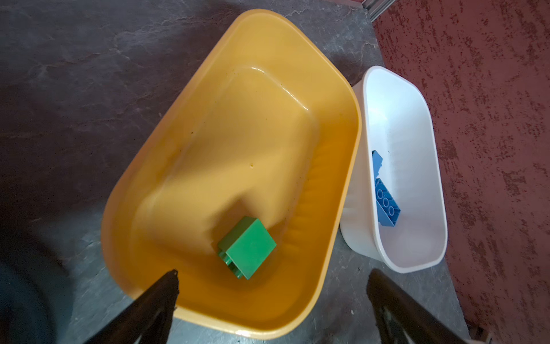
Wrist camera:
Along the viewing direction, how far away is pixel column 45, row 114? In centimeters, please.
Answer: 14.7
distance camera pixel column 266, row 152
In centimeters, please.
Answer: 22.8
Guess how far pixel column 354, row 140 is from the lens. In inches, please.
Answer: 8.4
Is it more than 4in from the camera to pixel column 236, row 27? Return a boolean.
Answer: True
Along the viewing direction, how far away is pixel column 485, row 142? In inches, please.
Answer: 14.1
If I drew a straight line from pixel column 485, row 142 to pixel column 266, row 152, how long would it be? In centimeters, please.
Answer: 42.3
